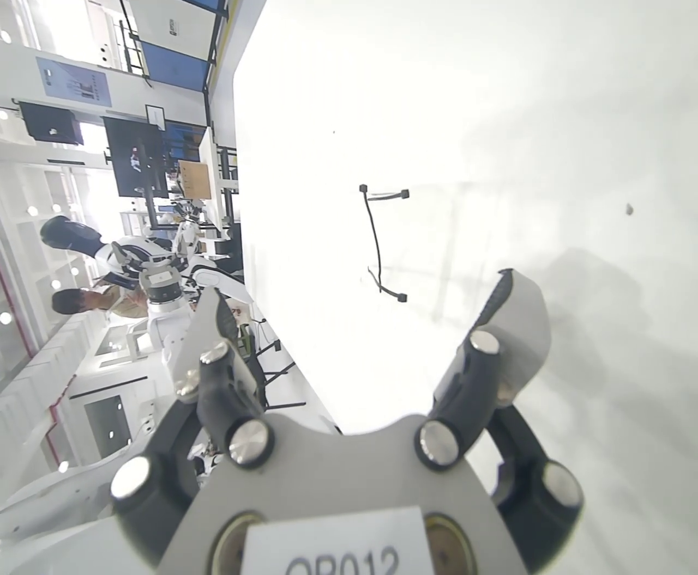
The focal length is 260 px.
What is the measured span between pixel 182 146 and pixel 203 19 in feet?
5.704

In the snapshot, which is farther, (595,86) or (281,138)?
(281,138)

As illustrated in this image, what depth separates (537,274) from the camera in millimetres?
124

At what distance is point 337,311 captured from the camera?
29.6 cm

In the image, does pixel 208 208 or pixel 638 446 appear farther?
pixel 208 208

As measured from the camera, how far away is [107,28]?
3369mm

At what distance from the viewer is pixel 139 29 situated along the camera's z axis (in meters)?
2.732

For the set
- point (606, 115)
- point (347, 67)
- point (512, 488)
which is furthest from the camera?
point (347, 67)

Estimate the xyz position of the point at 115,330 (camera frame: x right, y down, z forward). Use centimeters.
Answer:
(-461.4, 106.9, 466.8)

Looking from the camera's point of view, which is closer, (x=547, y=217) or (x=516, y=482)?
(x=516, y=482)

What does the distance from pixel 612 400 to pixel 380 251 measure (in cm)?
16.1

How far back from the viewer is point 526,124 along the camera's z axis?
0.120 m

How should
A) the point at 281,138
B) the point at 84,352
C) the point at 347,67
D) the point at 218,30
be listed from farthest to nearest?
the point at 84,352, the point at 218,30, the point at 281,138, the point at 347,67

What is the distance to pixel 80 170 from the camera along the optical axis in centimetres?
373.3

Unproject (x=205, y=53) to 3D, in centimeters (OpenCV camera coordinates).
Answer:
(-189.9, -284.9, 311.2)

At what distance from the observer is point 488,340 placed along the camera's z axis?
0.079m

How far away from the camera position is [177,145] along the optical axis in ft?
12.324

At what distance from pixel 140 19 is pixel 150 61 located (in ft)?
2.470

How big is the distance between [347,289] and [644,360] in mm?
215

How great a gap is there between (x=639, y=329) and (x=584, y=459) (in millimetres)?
68

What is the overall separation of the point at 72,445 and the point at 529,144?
684.4 cm

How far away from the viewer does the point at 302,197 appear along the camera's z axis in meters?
0.345

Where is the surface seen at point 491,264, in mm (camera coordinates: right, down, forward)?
(80, -6, 142)
